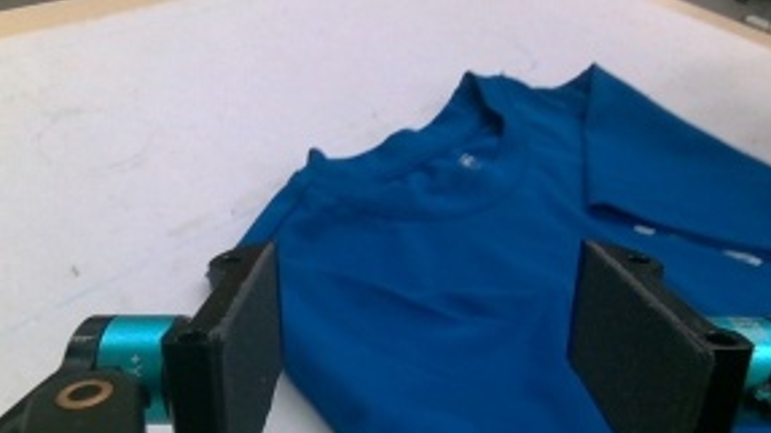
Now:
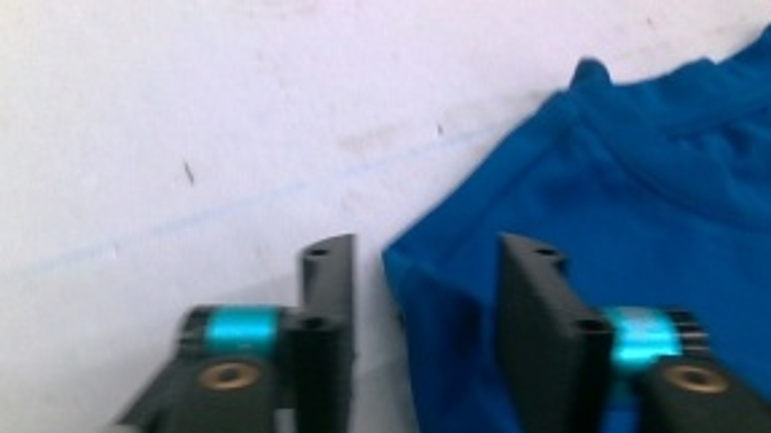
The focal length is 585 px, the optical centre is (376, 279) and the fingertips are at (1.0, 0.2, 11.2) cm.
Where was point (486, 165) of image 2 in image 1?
[256, 224]
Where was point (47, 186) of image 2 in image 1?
out of view
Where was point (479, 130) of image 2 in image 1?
[258, 206]
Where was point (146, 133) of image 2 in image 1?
[44, 255]
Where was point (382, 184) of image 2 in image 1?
[197, 250]
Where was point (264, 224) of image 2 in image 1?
[126, 287]
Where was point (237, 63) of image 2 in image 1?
[97, 204]
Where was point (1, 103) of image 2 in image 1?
out of view
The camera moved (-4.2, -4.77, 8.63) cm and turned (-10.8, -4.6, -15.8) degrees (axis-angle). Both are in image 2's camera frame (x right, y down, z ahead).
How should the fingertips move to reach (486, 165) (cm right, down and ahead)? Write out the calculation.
In image 1: (256, 224)
Lens distortion: small
With the camera's turn undone = (256, 224) rotated by (10.8, 4.6, 15.8) degrees = (335, 87)
Parallax in x = 335 - 486 = -151 px
Pixels from centre = 335 - 376 = -41 px
Depth = (focal length × move right - pixels from centre × move ahead) / parallax = (585 × (-4.2) - (-41) × 8.63) / (-151) = (-2457 - (-353.83)) / (-151) = -2103.17 / (-151) = 13.9 cm
Right of the camera = (x - centre x) × depth / focal length = (486 - 376) × 13.9 / 585 = 2.6 cm
Down from the camera = (y - centre y) × depth / focal length = (165 - 279) × 13.9 / 585 = -2.7 cm
From the fingertips = (right, down, depth) - fingertips = (2.6, -2.7, 13.9) - (1.0, 0.2, 11.2) = (1.6, -2.9, 2.7) cm
If I closed now, would that point be between the fingertips? no
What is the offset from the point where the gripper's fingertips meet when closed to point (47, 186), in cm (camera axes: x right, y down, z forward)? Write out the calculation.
In image 1: out of view, so can't triangulate
Estimated depth ≈ 12.1 cm
Right of the camera = (x - centre x) × depth / focal length = (47 - 376) × 12.1 / 585 = -6.8 cm
Down from the camera = (y - centre y) × depth / focal length = (186 - 279) × 12.1 / 585 = -1.9 cm
From the fingertips = (right, down, depth) - fingertips = (-6.8, -1.9, 12.1) - (1.0, 0.2, 11.2) = (-7.8, -2.1, 0.9) cm
If I closed now, would that point be between the fingertips? no
